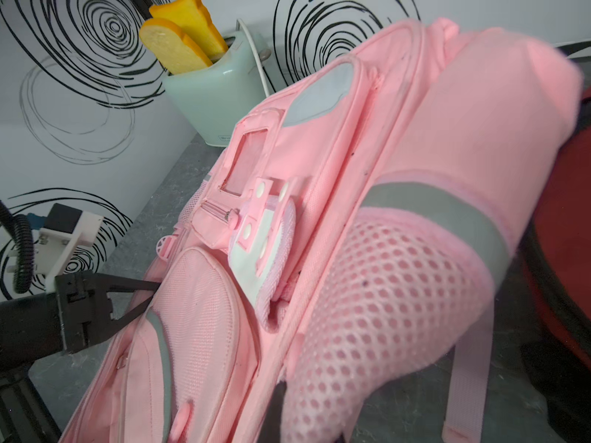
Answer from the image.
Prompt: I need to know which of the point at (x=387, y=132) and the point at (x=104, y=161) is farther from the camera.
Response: the point at (x=104, y=161)

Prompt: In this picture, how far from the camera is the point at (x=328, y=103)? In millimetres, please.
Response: 173 millimetres

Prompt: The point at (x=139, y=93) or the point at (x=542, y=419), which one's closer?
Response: the point at (x=542, y=419)

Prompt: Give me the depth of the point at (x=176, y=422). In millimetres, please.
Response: 175 millimetres

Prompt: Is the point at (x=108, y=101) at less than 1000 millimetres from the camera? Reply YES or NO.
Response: YES

